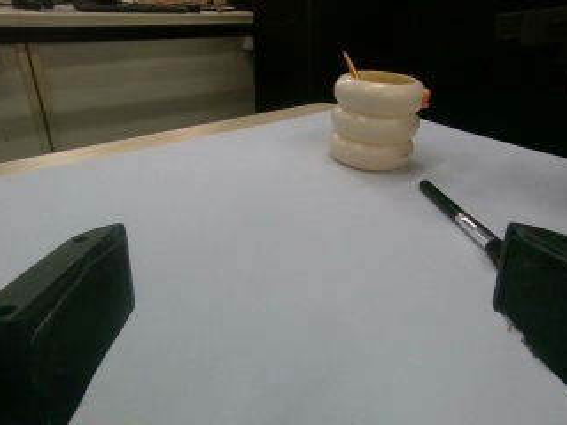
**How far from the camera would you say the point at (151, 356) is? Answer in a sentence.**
Relative to the camera, the point at (151, 356) sits at a depth of 0.209 m.

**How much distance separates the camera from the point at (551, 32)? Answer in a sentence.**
From the viewpoint of this photo, the point at (551, 32) is 0.310 m away.

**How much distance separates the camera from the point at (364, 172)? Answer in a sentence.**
The point at (364, 172) sits 0.451 m from the camera.

